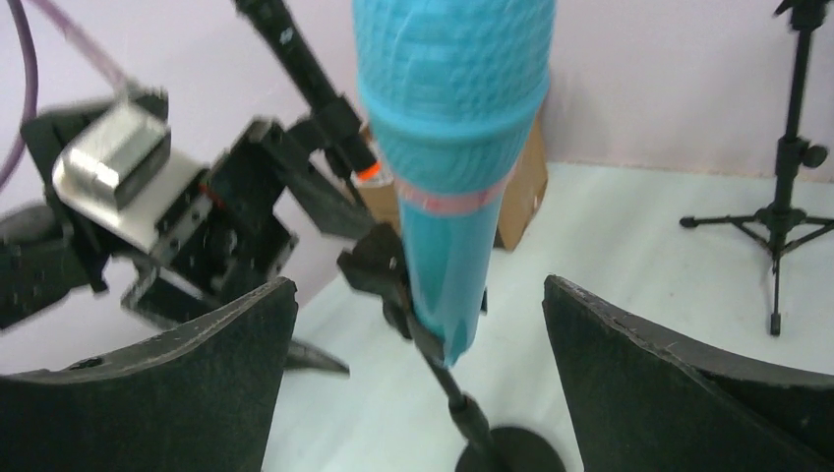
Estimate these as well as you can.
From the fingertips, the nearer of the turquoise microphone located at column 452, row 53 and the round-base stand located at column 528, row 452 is the turquoise microphone.
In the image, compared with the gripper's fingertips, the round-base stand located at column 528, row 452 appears lower.
